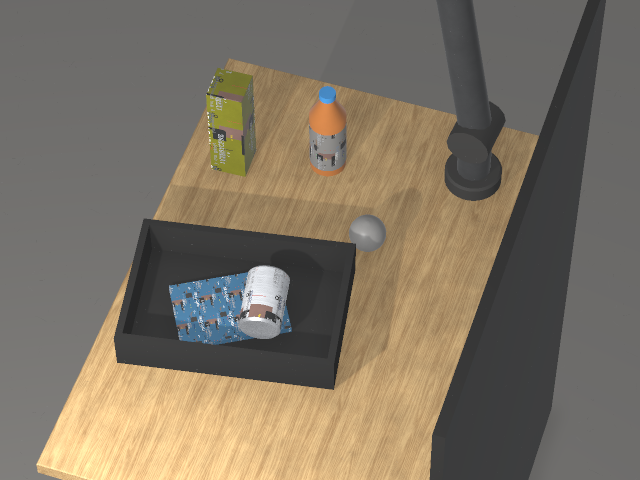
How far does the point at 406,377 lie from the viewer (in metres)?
3.996

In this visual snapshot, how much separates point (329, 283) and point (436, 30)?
1713mm

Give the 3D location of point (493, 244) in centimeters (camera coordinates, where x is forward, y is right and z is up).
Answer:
(416.5, 31.2, -0.8)

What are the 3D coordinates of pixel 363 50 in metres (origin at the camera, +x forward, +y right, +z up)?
(5.660, 0.106, 0.462)

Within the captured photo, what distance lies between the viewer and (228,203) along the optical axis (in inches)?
166.34

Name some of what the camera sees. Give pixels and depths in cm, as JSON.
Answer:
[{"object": "box", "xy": [231, 122], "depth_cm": 414.4}, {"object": "bottle", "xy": [327, 134], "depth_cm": 416.4}]

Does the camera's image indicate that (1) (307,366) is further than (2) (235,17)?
No

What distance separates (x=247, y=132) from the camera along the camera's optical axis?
13.752 ft

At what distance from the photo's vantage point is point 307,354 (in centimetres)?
402.2

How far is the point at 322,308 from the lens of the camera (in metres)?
4.080

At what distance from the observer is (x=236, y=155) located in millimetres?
4217

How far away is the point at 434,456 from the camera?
11.294 ft

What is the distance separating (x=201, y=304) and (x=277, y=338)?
5.89 inches

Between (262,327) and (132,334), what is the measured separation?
0.224 metres

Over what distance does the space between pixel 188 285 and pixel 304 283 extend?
0.205 meters

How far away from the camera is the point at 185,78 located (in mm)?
5611

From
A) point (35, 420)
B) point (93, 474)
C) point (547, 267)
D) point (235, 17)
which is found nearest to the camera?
point (93, 474)

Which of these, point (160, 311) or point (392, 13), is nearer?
point (160, 311)
